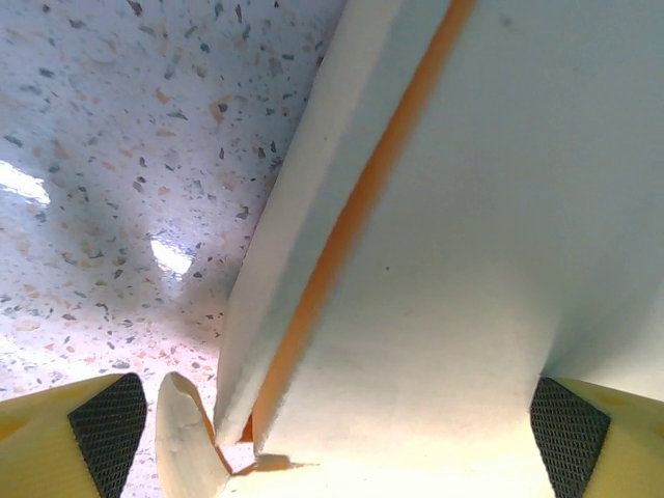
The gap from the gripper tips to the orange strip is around 4.4 centimetres.
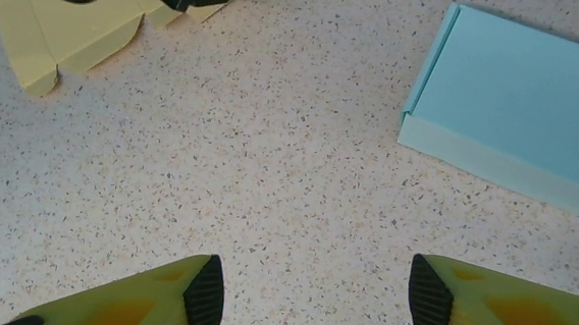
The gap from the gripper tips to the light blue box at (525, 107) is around 23.7 centimetres.
